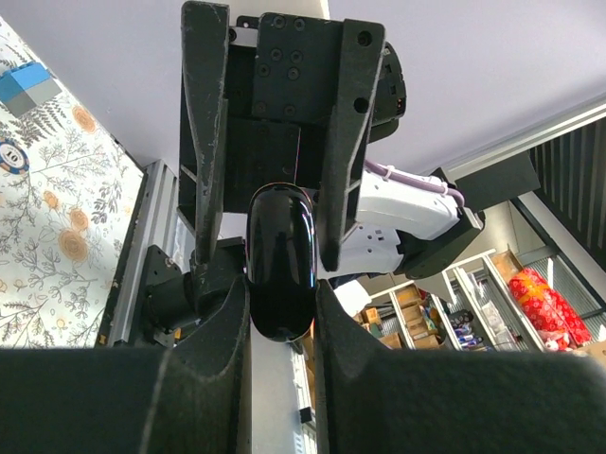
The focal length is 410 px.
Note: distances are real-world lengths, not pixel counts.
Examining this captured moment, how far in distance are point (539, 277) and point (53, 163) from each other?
4.203 metres

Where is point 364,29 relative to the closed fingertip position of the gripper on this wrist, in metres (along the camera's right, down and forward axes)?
(0.034, -0.112, 0.040)

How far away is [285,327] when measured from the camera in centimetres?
12.5

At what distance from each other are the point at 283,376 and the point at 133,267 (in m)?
0.451

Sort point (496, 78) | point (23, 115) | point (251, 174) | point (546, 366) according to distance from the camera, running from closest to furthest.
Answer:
point (546, 366) < point (251, 174) < point (23, 115) < point (496, 78)

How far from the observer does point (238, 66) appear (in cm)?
19.8

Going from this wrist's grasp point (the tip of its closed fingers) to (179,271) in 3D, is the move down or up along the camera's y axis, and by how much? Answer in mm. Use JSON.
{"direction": "down", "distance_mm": 49}

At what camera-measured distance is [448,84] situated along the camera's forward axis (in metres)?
0.723

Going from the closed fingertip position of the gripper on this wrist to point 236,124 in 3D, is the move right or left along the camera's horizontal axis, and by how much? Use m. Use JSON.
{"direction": "left", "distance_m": 0.029}

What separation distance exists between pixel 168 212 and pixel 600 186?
159.14 inches

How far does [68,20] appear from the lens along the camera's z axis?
0.558 meters

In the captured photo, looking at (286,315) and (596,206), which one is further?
(596,206)

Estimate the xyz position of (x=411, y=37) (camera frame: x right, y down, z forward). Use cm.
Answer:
(17.3, -30.3, 65.3)

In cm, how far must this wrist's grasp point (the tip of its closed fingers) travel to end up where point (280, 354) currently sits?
78.5

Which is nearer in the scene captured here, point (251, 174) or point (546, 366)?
point (546, 366)

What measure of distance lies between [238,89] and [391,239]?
0.355 meters

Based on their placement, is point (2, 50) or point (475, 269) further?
point (475, 269)

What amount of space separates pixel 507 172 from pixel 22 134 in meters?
0.928

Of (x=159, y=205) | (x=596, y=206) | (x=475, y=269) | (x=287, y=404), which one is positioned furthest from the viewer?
(x=475, y=269)

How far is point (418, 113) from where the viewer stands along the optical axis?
0.753 m

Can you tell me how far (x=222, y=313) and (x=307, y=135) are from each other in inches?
5.09

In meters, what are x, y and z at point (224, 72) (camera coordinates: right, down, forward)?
(-0.035, -0.069, 0.182)

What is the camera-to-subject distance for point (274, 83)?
20.2cm

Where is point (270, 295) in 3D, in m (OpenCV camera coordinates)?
(-0.010, 0.021, 0.125)

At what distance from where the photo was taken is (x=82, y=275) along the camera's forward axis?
0.444 meters

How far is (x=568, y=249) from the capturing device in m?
4.112

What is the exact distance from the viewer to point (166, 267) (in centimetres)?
58.7
